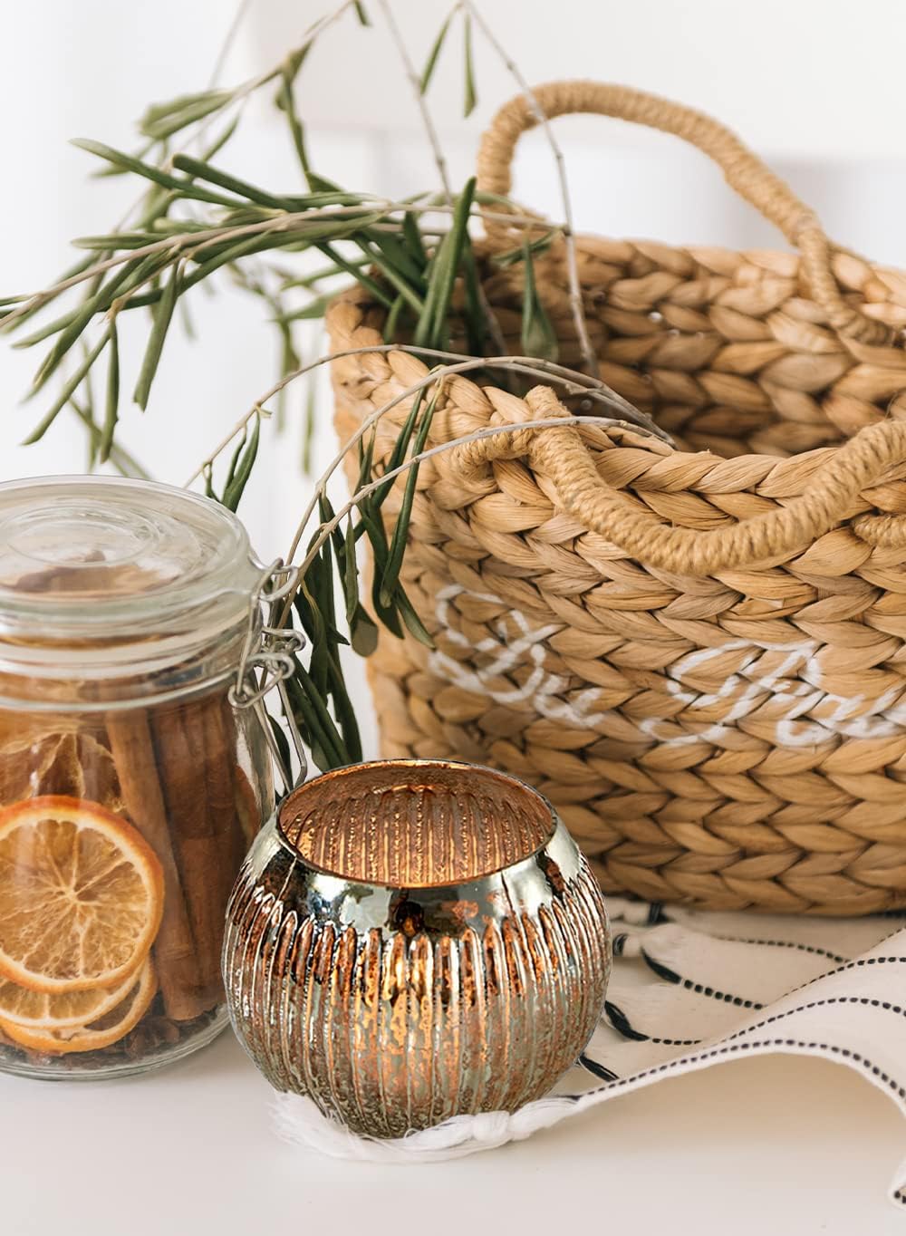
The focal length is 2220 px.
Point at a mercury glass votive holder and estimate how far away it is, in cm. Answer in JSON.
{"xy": [413, 946], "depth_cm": 55.2}
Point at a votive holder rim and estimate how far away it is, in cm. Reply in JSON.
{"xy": [419, 764], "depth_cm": 62.5}
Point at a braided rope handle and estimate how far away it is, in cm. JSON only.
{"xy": [703, 141], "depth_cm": 77.3}
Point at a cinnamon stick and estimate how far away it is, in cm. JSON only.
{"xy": [194, 831], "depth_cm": 59.8}
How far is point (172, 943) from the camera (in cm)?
59.6
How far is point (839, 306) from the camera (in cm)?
76.6
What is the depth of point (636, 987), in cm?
66.2
